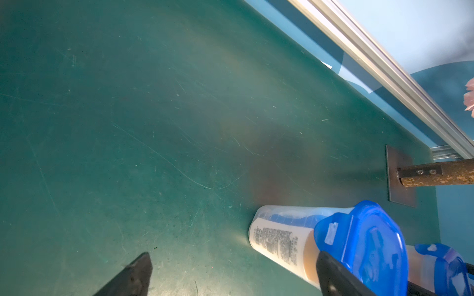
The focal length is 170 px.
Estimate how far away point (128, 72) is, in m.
0.203
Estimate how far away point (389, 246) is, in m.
0.136
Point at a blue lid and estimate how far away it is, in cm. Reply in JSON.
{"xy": [361, 236], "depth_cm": 12.4}
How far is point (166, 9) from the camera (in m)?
0.234
